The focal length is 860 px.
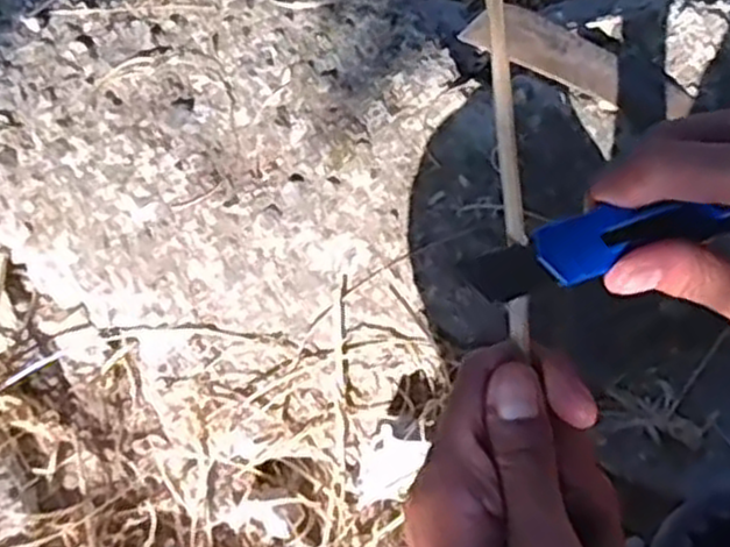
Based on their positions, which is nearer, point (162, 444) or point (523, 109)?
point (523, 109)

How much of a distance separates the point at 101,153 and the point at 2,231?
105 millimetres

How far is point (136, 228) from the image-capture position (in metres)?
0.735

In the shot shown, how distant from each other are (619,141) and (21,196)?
19.53 inches

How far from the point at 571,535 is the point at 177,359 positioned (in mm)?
535

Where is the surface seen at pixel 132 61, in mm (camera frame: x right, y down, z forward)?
(-204, -190, 764)

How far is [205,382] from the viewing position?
0.754 metres

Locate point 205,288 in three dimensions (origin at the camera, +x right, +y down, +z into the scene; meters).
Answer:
(-0.129, 0.008, 0.742)

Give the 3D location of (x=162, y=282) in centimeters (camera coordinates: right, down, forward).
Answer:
(-16.5, 0.2, 74.4)

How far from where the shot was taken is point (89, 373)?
2.633ft

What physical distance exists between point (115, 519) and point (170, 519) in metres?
0.045

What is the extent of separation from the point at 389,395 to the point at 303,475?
3.57 inches

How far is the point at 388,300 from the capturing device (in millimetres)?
720

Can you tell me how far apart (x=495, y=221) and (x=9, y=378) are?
43.1 centimetres

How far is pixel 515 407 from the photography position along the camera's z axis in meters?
0.283

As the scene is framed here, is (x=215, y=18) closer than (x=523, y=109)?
No

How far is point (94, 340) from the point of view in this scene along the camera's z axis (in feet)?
2.616

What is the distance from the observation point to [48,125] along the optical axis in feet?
2.456

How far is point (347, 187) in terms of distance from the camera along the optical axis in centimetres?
71.5

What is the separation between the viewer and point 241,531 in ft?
2.428
